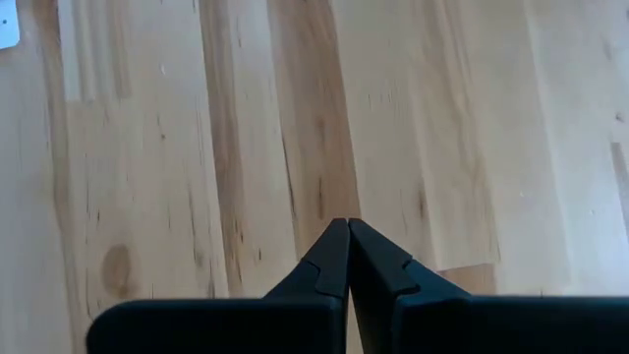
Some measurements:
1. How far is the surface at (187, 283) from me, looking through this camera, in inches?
Estimated at 7.6 in.
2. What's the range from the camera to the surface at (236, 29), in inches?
Looks like 8.2 in.
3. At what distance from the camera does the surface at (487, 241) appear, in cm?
Around 20.7 cm.
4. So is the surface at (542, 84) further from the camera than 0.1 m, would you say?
Yes.
